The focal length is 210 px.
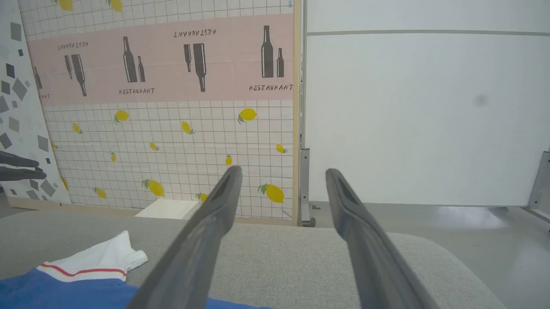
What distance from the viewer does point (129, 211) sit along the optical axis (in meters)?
1.14

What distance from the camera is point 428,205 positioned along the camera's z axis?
112.3cm

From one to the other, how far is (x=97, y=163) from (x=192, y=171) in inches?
21.01

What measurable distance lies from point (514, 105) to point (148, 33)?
5.448ft

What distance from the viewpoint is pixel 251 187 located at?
3.234 feet

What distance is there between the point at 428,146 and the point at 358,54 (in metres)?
0.56

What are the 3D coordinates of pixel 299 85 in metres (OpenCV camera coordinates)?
(0.100, -0.277, 0.858)

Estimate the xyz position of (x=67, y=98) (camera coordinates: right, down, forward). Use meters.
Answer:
(-1.008, -0.269, 0.988)

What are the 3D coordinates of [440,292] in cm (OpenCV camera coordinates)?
(23.7, 19.9, 29.4)

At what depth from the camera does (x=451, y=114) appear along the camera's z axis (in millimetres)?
978

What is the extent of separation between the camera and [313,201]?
1157mm

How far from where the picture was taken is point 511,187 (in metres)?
1.01

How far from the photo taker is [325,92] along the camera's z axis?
3.356 ft

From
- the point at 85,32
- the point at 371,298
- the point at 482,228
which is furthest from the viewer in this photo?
the point at 482,228

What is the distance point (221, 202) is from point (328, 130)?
40.39 inches

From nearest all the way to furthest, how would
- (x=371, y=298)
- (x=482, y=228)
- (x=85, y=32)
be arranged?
(x=371, y=298), (x=85, y=32), (x=482, y=228)

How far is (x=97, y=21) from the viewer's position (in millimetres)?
868

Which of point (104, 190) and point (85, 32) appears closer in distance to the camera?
point (85, 32)

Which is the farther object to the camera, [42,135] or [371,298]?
[42,135]

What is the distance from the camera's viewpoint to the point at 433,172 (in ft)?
3.42

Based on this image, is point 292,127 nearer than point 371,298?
No

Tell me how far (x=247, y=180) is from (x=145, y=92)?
59.8 centimetres

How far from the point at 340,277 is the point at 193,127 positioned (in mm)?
837
